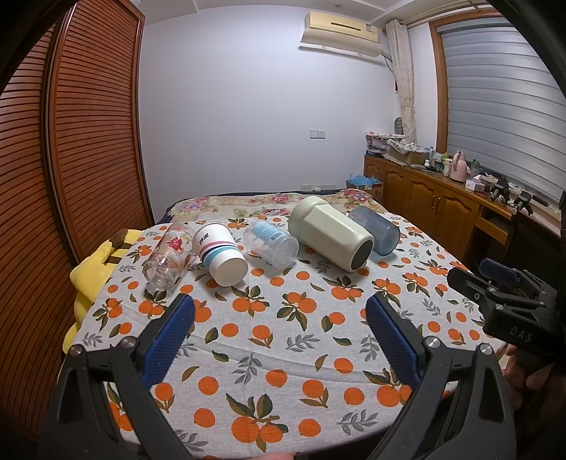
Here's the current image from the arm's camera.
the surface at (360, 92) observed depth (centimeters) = 192.1
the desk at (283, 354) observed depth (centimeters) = 20.5
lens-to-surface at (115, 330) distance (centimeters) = 20.1
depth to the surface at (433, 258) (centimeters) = 36.4
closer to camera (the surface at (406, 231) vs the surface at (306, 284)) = surface at (306, 284)
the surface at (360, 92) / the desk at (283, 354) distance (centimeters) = 258.1
